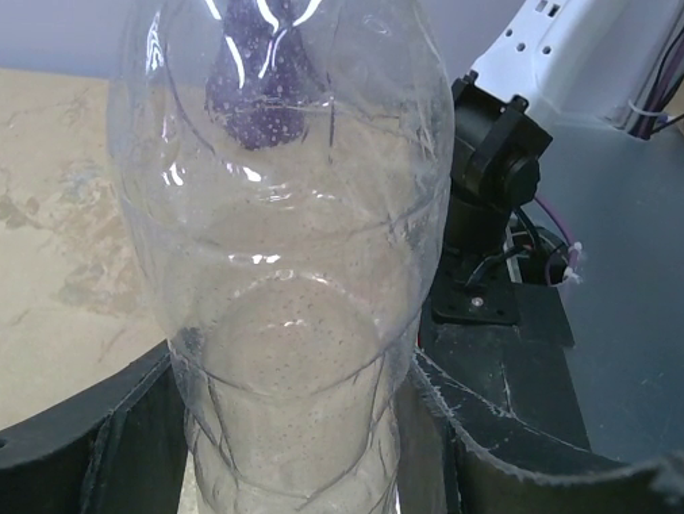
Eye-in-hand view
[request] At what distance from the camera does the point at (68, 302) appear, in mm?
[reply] 411 mm.
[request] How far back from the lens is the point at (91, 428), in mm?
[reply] 82 mm.
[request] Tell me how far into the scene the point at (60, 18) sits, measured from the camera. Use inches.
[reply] 26.2 in.
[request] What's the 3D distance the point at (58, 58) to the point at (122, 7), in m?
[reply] 0.128 m.
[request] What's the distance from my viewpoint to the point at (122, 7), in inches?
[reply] 25.7 in.
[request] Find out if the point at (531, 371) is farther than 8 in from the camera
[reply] Yes.
